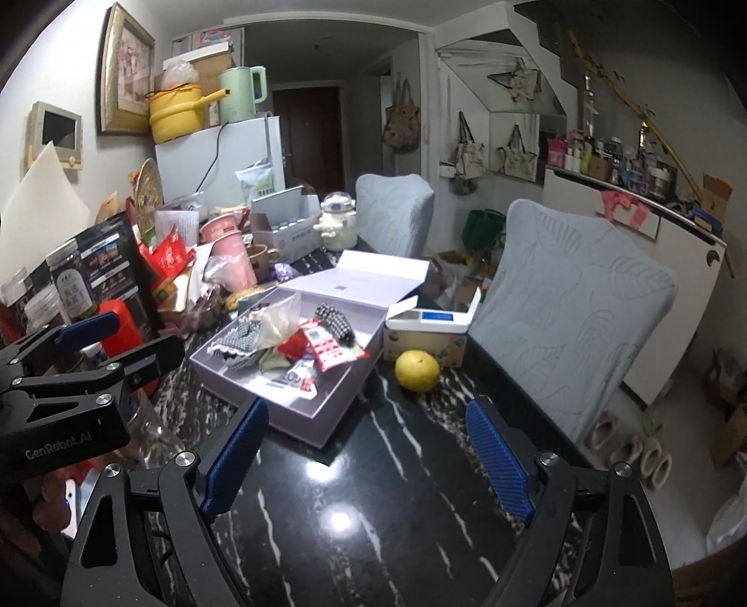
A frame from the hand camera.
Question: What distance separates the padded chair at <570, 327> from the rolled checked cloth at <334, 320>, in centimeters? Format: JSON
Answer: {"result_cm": 47}

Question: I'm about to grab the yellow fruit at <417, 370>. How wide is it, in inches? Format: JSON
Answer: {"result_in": 2}

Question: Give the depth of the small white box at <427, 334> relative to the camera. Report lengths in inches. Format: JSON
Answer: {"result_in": 15}

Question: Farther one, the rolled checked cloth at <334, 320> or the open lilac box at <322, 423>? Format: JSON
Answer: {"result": "rolled checked cloth"}

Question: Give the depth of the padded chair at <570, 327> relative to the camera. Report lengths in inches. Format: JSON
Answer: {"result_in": 19}

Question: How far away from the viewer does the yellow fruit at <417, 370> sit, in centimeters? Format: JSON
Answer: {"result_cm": 34}

